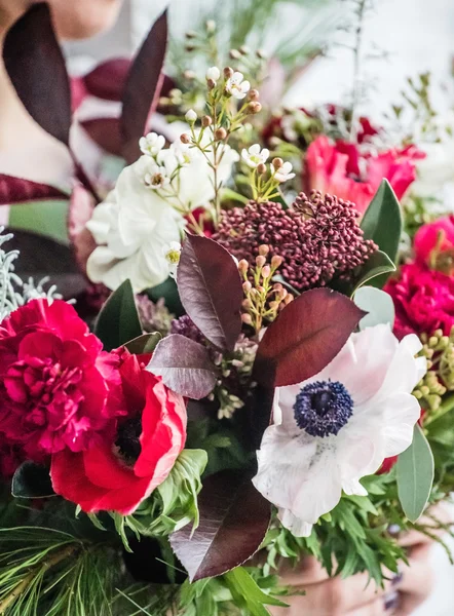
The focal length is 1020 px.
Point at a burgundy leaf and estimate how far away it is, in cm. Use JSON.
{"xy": [143, 87], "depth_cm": 45.3}
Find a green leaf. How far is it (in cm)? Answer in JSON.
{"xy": [415, 475], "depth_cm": 38.0}
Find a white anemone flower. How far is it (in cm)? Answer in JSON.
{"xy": [339, 427], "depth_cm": 36.3}
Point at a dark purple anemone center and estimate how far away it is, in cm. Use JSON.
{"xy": [323, 408], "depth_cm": 36.5}
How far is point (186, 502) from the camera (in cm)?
34.4
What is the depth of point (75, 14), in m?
0.516
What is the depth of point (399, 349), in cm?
36.4
